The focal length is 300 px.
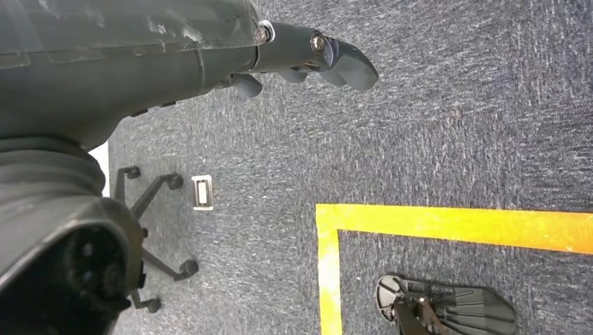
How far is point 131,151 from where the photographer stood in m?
1.310

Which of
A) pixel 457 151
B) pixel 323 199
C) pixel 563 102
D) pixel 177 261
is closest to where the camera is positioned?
pixel 563 102

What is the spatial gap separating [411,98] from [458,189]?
18.9cm

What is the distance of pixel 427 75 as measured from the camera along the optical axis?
0.555m

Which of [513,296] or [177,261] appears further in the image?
[177,261]

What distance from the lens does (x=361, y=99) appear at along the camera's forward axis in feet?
2.097

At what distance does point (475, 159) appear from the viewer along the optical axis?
511mm

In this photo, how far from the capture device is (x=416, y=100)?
0.569m

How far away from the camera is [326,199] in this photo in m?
0.699

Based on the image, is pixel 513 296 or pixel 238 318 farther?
pixel 238 318

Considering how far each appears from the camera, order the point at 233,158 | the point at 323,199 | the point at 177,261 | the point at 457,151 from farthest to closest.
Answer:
the point at 177,261 → the point at 233,158 → the point at 323,199 → the point at 457,151

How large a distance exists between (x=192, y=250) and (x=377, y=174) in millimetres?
740

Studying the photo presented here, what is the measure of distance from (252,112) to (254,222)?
31.1 cm

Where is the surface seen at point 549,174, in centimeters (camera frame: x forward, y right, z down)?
(45.1, 38.2, 1.5)

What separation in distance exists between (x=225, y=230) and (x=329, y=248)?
379 mm

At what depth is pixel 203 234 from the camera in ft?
3.307

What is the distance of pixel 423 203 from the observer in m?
0.566

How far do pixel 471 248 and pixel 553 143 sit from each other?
0.207 metres

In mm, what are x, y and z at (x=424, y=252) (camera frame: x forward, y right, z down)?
(565, 239, 165)

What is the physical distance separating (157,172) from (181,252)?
0.329 meters

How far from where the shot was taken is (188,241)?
3.489 feet

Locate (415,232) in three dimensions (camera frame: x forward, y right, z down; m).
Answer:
(0.576, 0.226, 0.129)

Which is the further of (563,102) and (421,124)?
(421,124)
